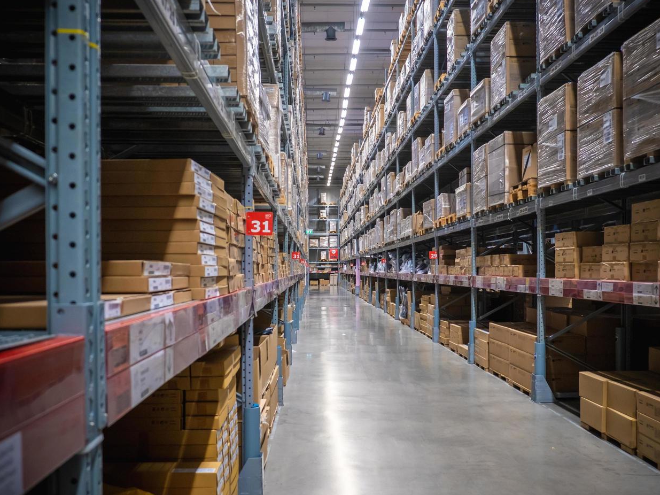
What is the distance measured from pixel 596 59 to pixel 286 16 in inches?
159

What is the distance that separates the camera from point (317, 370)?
696 centimetres

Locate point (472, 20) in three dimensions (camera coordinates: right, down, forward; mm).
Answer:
(2016, -3209, 6936)

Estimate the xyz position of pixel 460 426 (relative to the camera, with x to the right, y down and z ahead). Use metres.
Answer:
(1.19, 1.62, 4.47)

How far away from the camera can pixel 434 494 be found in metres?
3.14

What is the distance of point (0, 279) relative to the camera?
1.47 metres

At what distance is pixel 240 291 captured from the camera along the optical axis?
2731 mm

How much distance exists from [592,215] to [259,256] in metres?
5.07

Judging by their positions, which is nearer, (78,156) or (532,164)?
(78,156)

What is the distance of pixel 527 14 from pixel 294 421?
5.72 metres

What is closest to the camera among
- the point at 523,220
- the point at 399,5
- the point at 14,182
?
the point at 14,182

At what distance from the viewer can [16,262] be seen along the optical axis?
58.2 inches

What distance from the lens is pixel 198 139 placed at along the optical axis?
3153mm

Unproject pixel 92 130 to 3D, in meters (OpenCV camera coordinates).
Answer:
(-0.50, -0.25, 1.06)

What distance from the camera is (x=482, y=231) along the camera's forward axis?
10.5 m

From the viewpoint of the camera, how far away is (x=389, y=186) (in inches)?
518

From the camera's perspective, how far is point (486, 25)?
6.36 metres

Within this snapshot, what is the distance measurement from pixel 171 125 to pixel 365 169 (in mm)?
15810

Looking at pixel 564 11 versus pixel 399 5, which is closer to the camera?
pixel 564 11

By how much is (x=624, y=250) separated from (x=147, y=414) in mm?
3707

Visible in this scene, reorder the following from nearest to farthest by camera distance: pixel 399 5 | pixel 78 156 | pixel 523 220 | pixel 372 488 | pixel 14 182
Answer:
1. pixel 78 156
2. pixel 14 182
3. pixel 372 488
4. pixel 523 220
5. pixel 399 5

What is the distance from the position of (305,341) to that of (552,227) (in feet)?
19.3

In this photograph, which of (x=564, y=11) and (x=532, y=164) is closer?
(x=564, y=11)
